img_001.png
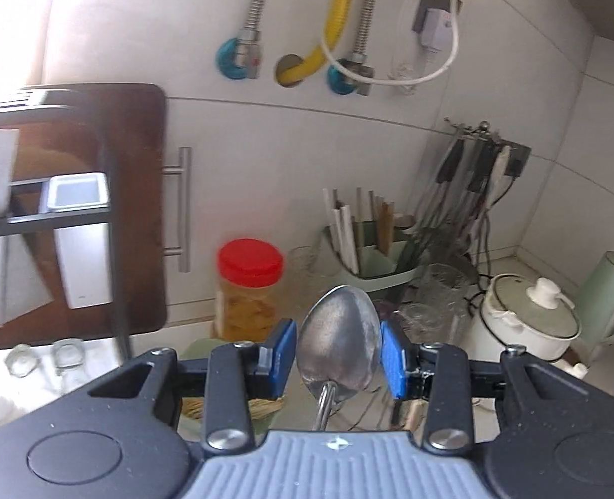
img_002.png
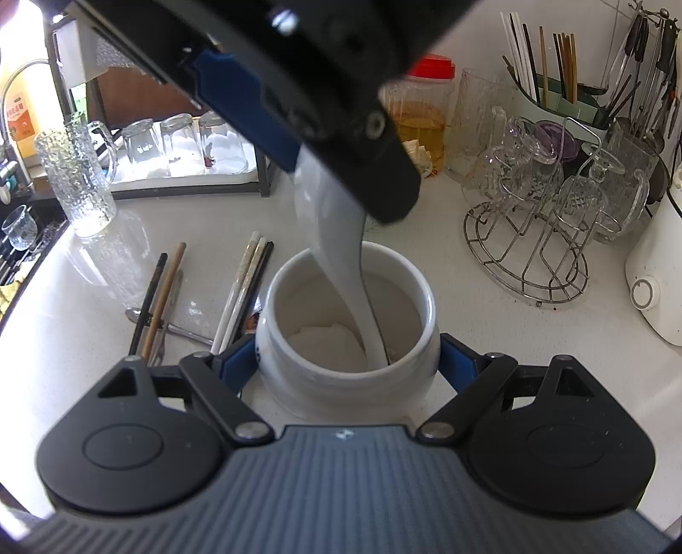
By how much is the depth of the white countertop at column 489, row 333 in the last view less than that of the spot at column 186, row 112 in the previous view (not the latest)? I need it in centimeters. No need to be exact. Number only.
15

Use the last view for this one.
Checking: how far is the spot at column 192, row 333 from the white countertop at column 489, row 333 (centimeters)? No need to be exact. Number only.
27

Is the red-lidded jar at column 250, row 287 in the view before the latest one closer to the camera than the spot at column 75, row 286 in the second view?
no

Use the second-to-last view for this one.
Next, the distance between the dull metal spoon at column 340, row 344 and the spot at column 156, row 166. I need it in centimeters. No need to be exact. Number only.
33

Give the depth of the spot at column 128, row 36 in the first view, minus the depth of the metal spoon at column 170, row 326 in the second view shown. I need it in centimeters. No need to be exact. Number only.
8

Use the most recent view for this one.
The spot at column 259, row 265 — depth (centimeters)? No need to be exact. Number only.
30

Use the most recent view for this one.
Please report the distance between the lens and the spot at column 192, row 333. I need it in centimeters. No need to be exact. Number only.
25

